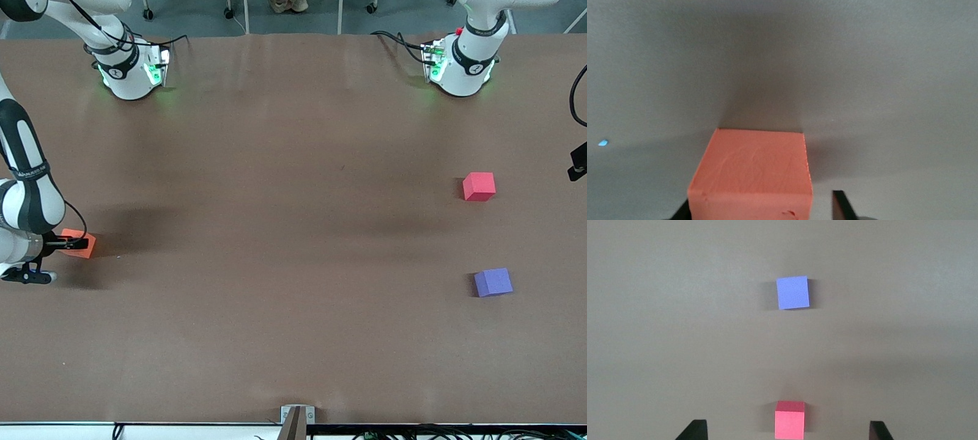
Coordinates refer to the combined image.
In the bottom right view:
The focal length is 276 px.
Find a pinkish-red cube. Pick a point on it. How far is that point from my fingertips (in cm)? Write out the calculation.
Where the fingertips would meet: pixel (788, 436), depth ≈ 16.4 cm
Pinkish-red cube: pixel (790, 418), depth ≈ 57.0 cm
Ahead = object depth - fingertip depth = 57.0 - 16.4 = 40.6 cm
Right of the fingertips ≈ -2.1 cm
Down from the fingertips ≈ 11.6 cm
Total distance = √(ahead² + right² + down²) = √(40.6² + (-2.1)² + 11.6²) = 42.3 cm
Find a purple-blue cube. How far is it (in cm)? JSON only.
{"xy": [792, 293], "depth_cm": 53.9}
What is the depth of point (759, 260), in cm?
58.8
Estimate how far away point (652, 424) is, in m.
0.629
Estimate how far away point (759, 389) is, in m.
0.621
